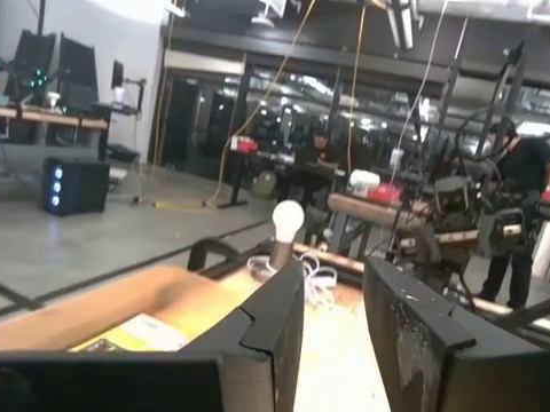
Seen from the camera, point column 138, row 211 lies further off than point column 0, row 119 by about 0.96 m.
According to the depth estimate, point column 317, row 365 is 0.46 m from the camera.
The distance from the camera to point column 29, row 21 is 3.90 m.
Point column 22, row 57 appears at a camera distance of 3.57 m.
